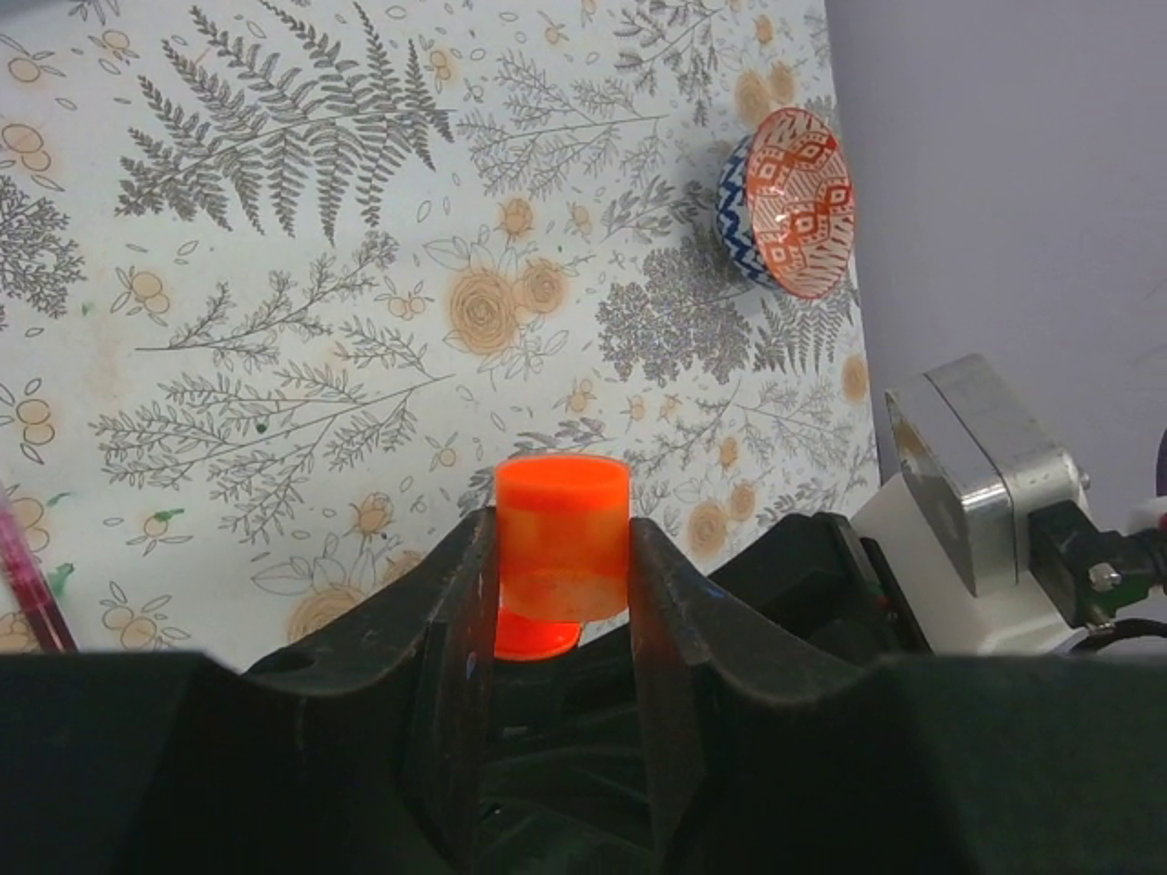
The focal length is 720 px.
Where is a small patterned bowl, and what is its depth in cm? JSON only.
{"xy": [784, 190], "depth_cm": 49.7}
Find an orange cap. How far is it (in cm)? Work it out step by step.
Position in the image: (560, 502)
Edge pixels: (563, 456), (563, 620)
Span in pixels = 620 − 456 = 164 px
True span ≈ 3.2 cm
Distance from the camera = focal length × true span ÷ span in pixels = 720 × 3.2 ÷ 164 = 14.0 cm
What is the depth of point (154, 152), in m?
0.273
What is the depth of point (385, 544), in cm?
34.0
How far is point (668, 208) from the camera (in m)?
0.452
